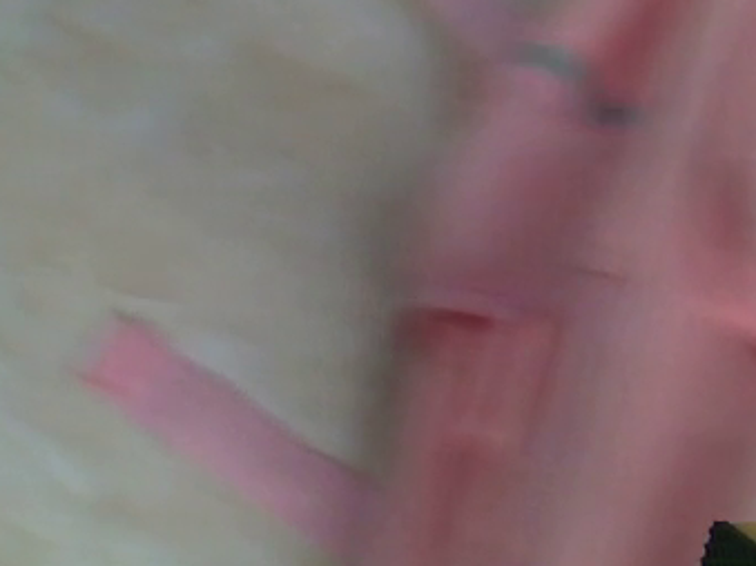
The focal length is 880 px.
Should the end effector go left or right so it's aligned with the backpack at (721, 261)?
Answer: right
remaining end effector advance to the backpack at (721, 261)?
Answer: 14.3 cm
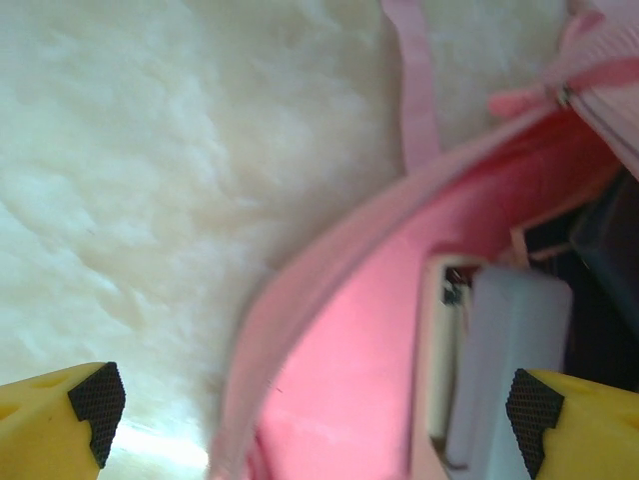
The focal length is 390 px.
Should the end effector go left or right so it's aligned with the pale block at (504, 350)?
Answer: right
remaining end effector advance to the pale block at (504, 350)?
Answer: 5.7 cm
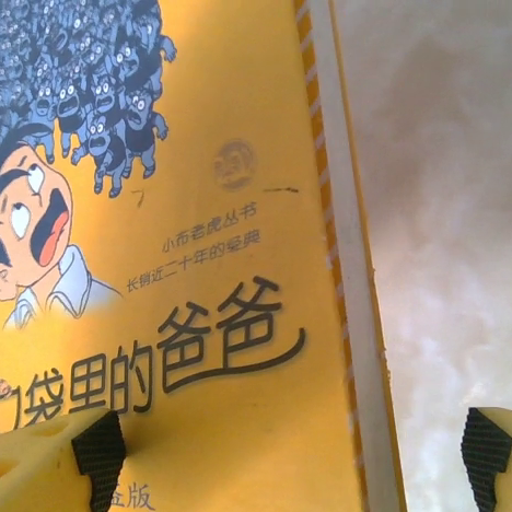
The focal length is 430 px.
Should the end effector go left or right so it's aligned with the yellow book at (160, 275)?
Answer: left
remaining end effector advance to the yellow book at (160, 275)?
Answer: 1.0 cm
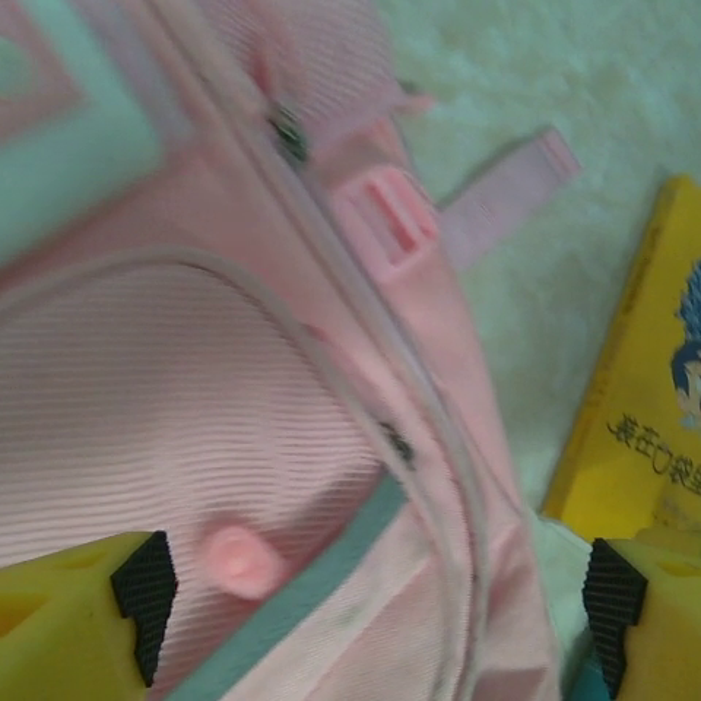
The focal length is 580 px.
Should the end effector go left or right so it's aligned with the pink backpack strap at (510, 192)?
Answer: right
remaining end effector advance to the pink backpack strap at (510, 192)?
Answer: 20.7 cm
